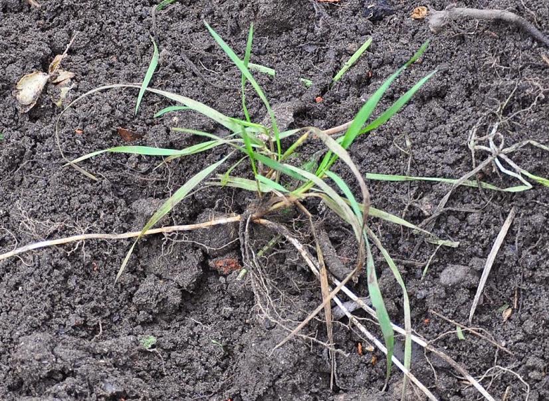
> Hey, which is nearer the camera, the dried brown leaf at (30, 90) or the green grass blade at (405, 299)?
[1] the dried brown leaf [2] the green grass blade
[2]
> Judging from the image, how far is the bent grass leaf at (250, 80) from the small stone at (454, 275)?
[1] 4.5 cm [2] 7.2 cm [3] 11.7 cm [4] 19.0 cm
[4]
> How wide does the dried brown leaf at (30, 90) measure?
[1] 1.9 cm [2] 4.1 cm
[1]
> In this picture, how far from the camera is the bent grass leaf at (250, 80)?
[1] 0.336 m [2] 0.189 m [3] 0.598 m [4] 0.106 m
[3]
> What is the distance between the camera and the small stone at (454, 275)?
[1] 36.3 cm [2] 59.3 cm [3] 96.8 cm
[2]
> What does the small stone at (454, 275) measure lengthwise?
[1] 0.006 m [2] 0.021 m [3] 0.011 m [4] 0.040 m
[2]
